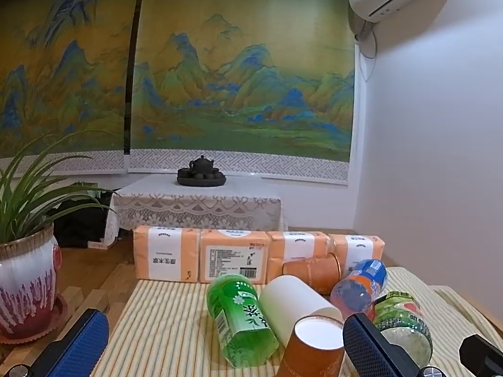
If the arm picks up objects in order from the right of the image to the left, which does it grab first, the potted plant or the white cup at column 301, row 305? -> The white cup.
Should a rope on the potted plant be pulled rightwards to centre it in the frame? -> Yes.
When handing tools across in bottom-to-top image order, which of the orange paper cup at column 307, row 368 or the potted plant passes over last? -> The potted plant.
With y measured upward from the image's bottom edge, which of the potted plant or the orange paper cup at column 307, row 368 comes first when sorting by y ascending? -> The orange paper cup.
